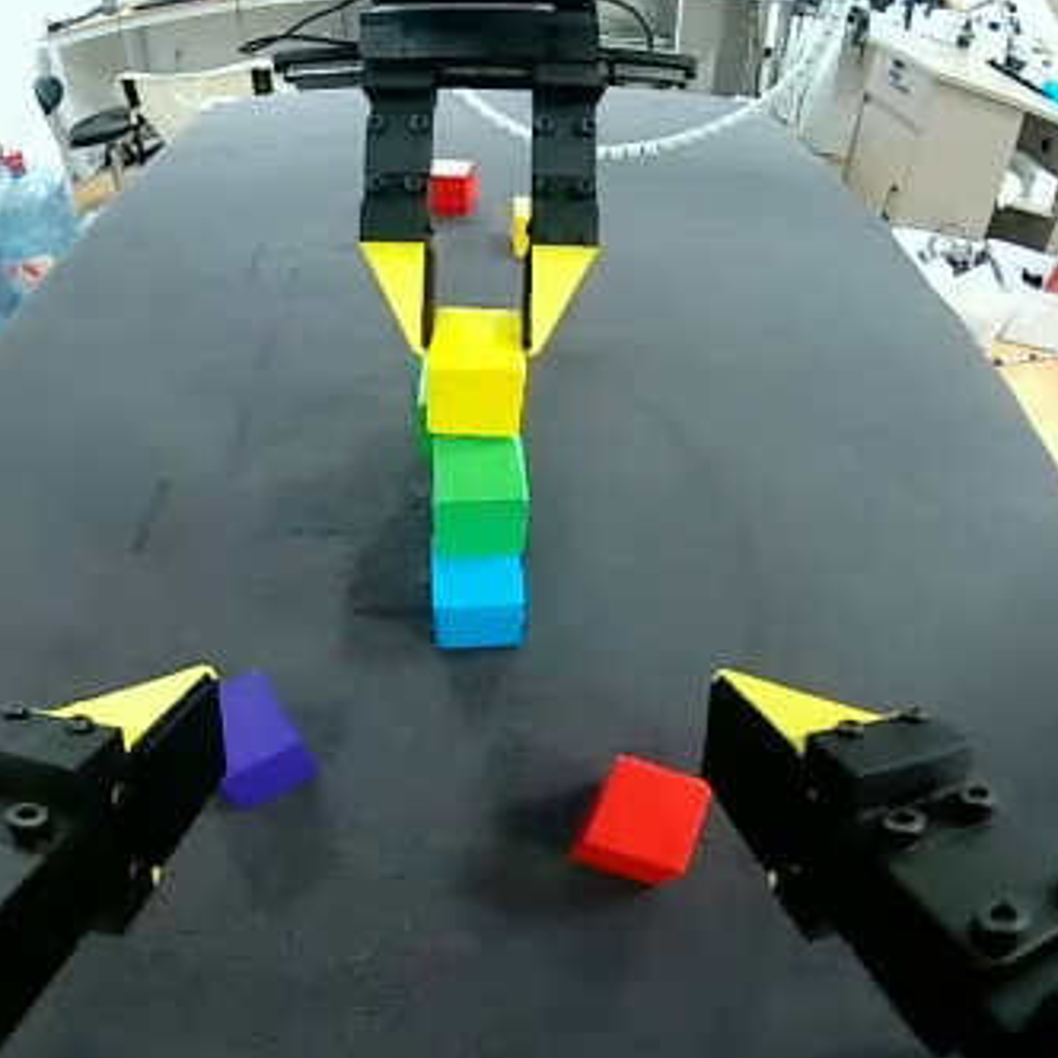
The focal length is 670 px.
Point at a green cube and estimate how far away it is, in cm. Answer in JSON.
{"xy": [476, 470], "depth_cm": 21.7}
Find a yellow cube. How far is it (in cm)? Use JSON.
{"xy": [476, 371], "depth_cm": 20.7}
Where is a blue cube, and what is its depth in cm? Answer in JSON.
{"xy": [476, 594], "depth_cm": 21.7}
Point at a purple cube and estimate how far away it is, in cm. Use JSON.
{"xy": [272, 756], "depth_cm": 18.0}
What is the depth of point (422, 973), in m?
0.154
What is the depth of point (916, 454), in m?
0.297
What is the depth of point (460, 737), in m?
0.212
